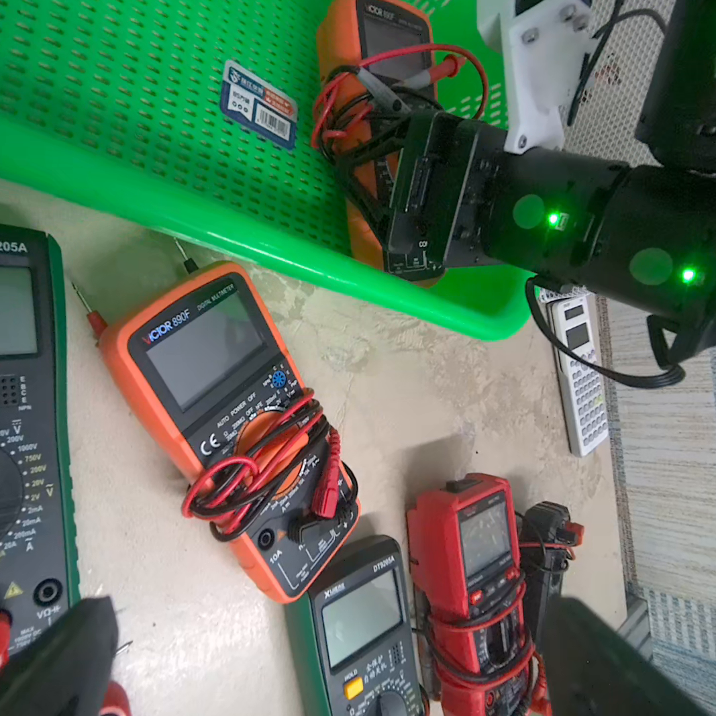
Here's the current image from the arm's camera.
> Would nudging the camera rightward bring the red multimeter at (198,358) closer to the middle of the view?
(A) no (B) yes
A
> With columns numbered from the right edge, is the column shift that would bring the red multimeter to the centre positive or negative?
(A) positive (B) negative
B
